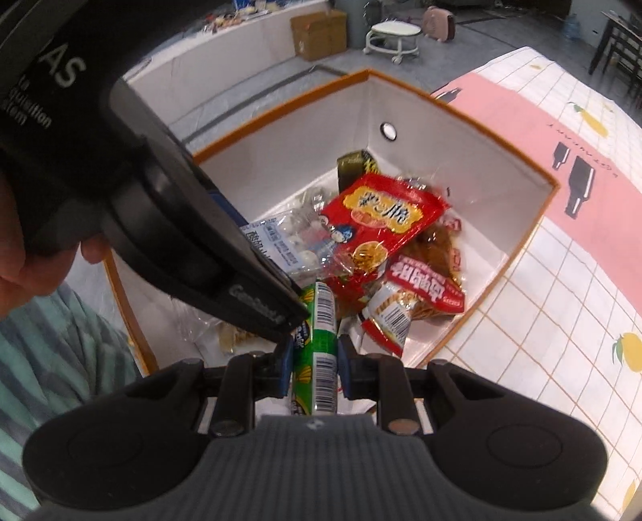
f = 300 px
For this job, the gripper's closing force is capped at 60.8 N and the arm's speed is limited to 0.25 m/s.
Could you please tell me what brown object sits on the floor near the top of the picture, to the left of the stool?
A cardboard box
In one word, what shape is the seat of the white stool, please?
Round
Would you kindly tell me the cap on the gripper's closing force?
The gripper's closing force is capped at 60.8 N.
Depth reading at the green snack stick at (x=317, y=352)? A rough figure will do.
Somewhere near 128 millimetres.
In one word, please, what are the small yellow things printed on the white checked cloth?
Lemons
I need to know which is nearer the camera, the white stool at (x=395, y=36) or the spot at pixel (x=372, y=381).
The spot at pixel (x=372, y=381) is in front.
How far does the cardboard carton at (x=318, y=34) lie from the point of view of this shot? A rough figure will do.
Estimated at 1179 millimetres.
